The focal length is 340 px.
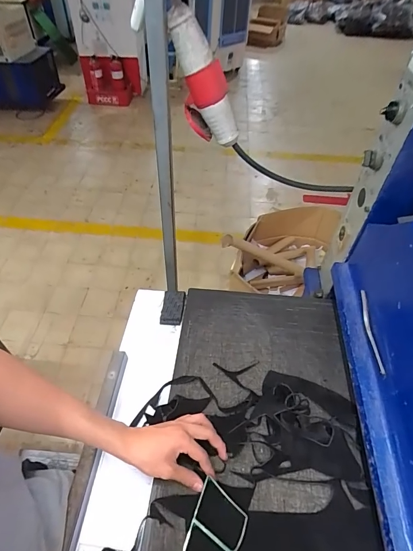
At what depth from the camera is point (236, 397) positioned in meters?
0.576

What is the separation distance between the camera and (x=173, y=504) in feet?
1.531

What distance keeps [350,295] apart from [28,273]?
77.93 inches

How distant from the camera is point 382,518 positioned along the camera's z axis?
1.311ft

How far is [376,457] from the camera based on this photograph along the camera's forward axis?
0.437 m

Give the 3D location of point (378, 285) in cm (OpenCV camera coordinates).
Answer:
(26.7, 1.6, 53.0)

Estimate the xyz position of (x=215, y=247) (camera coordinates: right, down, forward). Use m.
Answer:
(0.053, -0.181, 2.191)

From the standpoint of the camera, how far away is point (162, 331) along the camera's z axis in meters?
0.704

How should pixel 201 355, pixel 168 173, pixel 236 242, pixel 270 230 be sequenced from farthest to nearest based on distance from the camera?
pixel 270 230
pixel 236 242
pixel 168 173
pixel 201 355

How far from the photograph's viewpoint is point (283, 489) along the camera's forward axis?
0.487 m

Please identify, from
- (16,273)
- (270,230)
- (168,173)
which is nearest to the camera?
(168,173)

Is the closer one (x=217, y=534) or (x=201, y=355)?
(x=217, y=534)

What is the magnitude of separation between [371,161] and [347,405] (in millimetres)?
400

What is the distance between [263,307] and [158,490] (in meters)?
0.390

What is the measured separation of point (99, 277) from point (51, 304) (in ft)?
1.062

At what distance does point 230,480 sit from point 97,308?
5.233 ft

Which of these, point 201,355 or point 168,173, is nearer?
point 201,355

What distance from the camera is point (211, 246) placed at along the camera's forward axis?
7.233 feet

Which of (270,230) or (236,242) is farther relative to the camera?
(270,230)

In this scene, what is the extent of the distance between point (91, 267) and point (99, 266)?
54 millimetres

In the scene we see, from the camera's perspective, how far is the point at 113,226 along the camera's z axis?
2316mm

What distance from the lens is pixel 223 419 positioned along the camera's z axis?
54.5cm

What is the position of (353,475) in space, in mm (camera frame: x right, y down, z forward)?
(213, 292, 489)
